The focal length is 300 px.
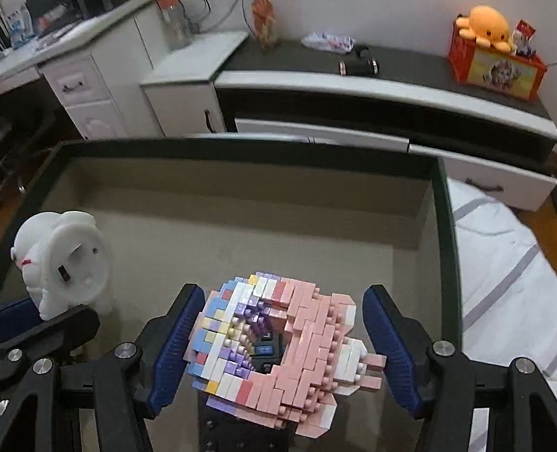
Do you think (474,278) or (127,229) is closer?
(474,278)

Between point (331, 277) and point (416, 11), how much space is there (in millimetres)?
1114

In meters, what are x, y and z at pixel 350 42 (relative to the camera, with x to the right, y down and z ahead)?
(0.259, -0.662, 0.936)

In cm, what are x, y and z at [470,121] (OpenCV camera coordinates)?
(57.9, -30.8, 74.5)

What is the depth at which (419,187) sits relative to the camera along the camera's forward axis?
16.2 cm

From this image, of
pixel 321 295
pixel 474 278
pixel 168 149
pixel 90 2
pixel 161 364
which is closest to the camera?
pixel 161 364

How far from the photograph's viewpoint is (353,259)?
0.179 meters

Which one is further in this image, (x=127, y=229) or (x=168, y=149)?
(x=127, y=229)

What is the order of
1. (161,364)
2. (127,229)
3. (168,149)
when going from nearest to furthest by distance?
(161,364) < (168,149) < (127,229)

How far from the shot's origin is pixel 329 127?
35.74 inches

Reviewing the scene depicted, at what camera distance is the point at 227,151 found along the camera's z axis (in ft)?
0.581

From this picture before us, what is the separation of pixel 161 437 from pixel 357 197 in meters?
0.184

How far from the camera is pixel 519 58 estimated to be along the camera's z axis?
624mm

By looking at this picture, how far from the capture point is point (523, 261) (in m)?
0.158

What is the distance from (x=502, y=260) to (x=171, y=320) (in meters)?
0.195

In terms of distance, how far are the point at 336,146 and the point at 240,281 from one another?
9.5 centimetres

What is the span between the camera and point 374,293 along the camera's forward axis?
0.348 feet

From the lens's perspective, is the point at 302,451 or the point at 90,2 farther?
the point at 90,2

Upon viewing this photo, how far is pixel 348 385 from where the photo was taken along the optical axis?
84 millimetres

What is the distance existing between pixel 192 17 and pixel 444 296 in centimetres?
135.2

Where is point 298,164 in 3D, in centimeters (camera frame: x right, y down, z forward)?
(1.2, -3.5, 17.4)

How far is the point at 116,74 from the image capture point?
0.826 meters

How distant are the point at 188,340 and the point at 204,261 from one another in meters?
0.099
